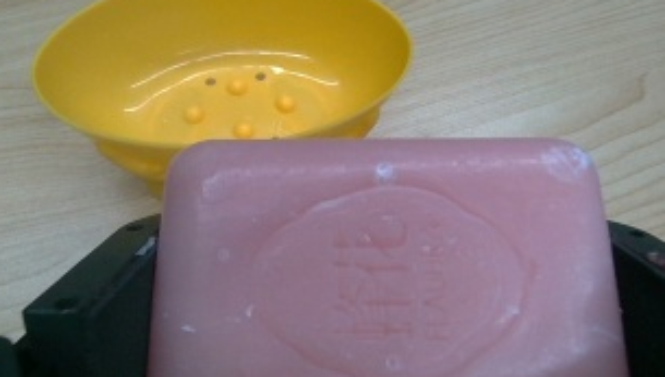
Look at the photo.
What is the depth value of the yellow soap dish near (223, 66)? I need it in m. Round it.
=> 0.20 m
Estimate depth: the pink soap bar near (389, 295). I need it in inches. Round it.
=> 3 in
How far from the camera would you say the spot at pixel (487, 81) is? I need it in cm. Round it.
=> 24 cm
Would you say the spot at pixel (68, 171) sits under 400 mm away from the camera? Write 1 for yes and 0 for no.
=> 1
